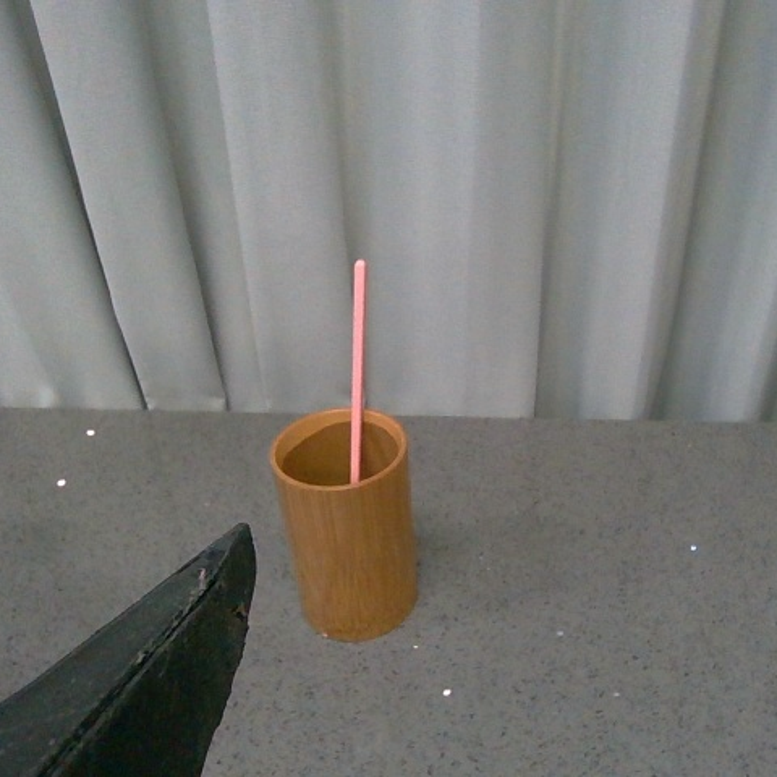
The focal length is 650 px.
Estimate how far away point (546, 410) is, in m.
0.684
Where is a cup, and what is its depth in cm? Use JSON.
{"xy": [350, 533], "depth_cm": 36.8}
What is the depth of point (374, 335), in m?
0.634
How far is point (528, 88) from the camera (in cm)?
50.2
